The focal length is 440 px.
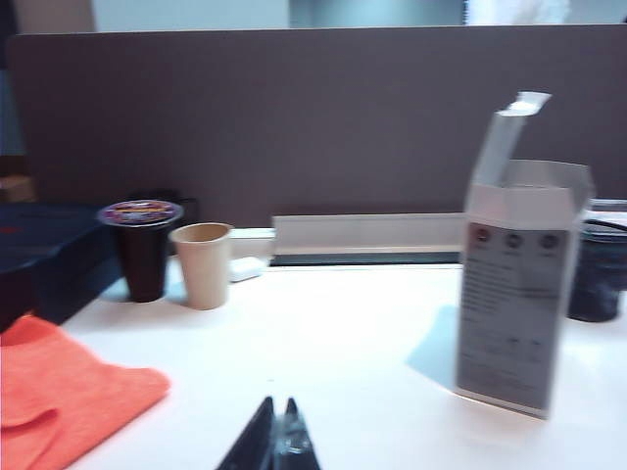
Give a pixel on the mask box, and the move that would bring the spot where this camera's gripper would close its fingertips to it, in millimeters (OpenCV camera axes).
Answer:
(519, 284), offset (158, -1, 241)

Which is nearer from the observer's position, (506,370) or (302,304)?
(506,370)

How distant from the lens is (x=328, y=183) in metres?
0.763

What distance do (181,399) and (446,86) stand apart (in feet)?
1.924

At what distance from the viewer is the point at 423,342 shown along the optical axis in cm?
47.6

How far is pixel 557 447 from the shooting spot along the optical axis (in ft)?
1.103

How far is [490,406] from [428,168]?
1.494 feet

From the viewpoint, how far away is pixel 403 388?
405mm

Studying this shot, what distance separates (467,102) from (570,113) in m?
0.167

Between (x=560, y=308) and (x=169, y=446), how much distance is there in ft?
1.033

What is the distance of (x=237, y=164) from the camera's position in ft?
2.469

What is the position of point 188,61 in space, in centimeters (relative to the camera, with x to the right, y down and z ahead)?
(-20.8, -27.3, 69.7)

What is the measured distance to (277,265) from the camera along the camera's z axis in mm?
682

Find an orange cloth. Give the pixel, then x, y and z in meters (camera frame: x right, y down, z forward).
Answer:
(59,393), at (-0.230, 0.138, 0.392)

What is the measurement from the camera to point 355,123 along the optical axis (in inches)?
28.64

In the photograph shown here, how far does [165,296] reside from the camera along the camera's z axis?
592 millimetres

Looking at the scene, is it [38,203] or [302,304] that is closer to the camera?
[302,304]

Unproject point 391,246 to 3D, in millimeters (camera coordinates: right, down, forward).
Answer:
(118, 17, 754)

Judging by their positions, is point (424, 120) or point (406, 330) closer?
point (406, 330)
